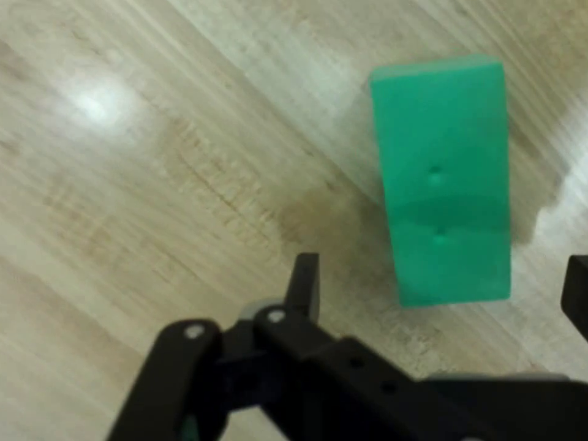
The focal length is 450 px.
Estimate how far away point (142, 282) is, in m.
0.196
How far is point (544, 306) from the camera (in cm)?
19.3
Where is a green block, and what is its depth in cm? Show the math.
Position in the image: (440, 100)
Opposite edges: (384, 189), (507, 174)
Apparent size = √((507 - 384)² + (189 - 174)²) = 124 px
Actual size ≈ 3.7 cm
Distance from the camera = focal length × actual size / apparent size = 450 × 3.7 / 124 = 13.4 cm
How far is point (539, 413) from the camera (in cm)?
8.5
